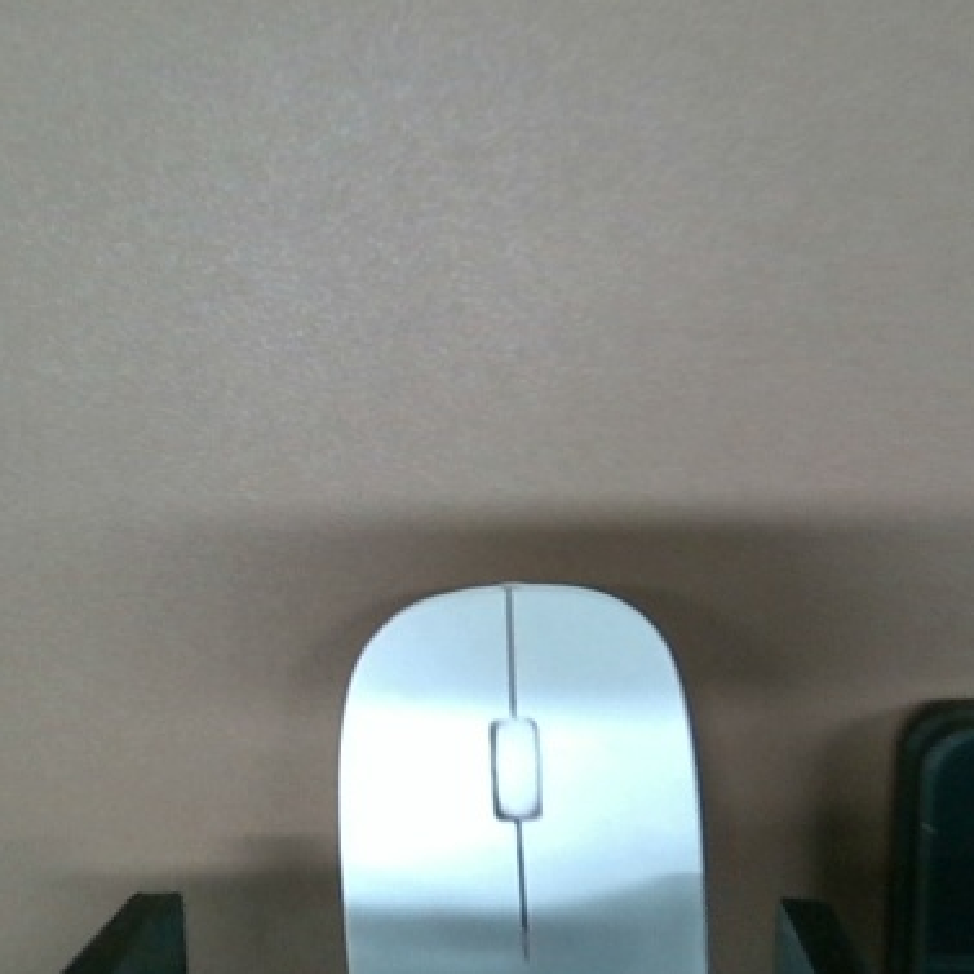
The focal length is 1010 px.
**In this picture, how far from the camera is the mouse near [523, 869]?**
15 centimeters

**Tell me whether the hand should shift up or down, as the wrist camera sees it, to point at the mouse near [523, 869].**
up

